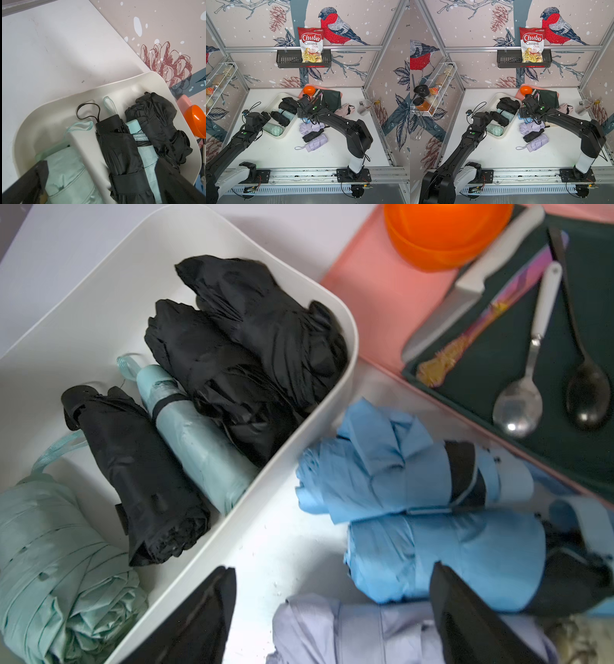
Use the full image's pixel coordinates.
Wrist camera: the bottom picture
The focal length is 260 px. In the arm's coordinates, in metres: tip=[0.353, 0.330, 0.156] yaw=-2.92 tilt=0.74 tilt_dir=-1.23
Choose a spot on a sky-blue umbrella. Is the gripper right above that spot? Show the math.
Sky-blue umbrella: pixel (399, 475)
Where the gripper would land: (346, 543)
Gap right in the image ≈ 0.040 m
Gap up in the image ≈ 0.045 m
Image right, in the arm's axes = (cos(yaw), sin(yaw)) = (cos(-2.92), sin(-2.92)) = (-0.976, -0.220)
Image up, in the arm's axes = (-sin(yaw), cos(yaw)) = (0.220, -0.976)
Move = gap right × image right + gap up × image up = 0.040 × (-0.976, -0.220) + 0.045 × (0.220, -0.976) = (-0.029, -0.053) m
New position = tip + move = (0.353, 0.330) + (-0.029, -0.053) = (0.324, 0.277) m
Length of the move = √((-0.029)² + (-0.053)²) = 0.060 m
Lined up (within 0.02 m)? 0.060 ≥ 0.02, so no
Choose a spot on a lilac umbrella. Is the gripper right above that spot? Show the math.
Lilac umbrella: pixel (359, 633)
Where the gripper would land: (346, 543)
Gap right in the image ≈ 0.009 m
Gap up in the image ≈ -0.051 m
Image right, in the arm's axes = (cos(yaw), sin(yaw)) = (cos(-2.92), sin(-2.92)) = (-0.976, -0.220)
Image up, in the arm's axes = (-sin(yaw), cos(yaw)) = (0.220, -0.976)
Move = gap right × image right + gap up × image up = 0.009 × (-0.976, -0.220) + (-0.051) × (0.220, -0.976) = (-0.020, 0.048) m
New position = tip + move = (0.353, 0.330) + (-0.020, 0.048) = (0.333, 0.378) m
Length of the move = √((-0.020)² + 0.048²) = 0.052 m
Lined up (within 0.02 m)? 0.052 ≥ 0.02, so no
